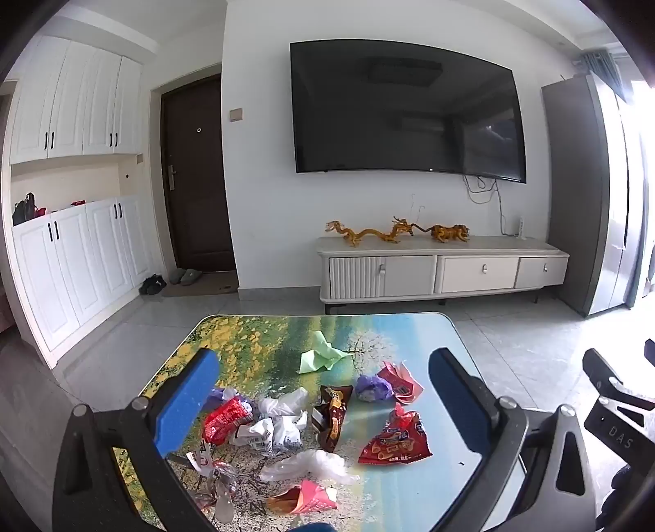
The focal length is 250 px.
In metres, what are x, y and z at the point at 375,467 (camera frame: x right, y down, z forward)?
(0.060, 0.223, 0.226)

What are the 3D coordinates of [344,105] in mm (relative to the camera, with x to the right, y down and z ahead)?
(116, -968, 1191)

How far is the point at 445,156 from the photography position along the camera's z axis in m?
1.27

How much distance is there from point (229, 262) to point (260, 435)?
2230 millimetres

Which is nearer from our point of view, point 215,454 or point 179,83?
point 215,454

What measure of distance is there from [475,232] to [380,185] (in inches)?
29.35

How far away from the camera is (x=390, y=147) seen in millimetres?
1275

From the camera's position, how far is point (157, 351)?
3.905ft

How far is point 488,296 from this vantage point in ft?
4.96

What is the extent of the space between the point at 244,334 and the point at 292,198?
111.8 centimetres

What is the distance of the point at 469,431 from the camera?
0.06m

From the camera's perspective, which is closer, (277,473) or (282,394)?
(277,473)

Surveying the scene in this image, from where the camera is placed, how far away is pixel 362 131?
1.25 m

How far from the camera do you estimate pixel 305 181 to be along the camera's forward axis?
1.42 m

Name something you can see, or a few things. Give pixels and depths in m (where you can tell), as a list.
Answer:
- brown wrapper (332, 411): 0.280 m
- dark door (197, 176): 2.036 m
- red snack wrapper (395, 440): 0.241 m
- low table (442, 483)
- green paper (317, 355): 0.392 m
- purple bag (371, 387): 0.314 m

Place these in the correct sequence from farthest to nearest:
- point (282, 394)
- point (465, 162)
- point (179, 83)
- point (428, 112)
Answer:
point (179, 83) > point (465, 162) > point (428, 112) > point (282, 394)

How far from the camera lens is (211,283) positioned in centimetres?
206.8

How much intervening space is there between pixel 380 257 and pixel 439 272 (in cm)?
35.9
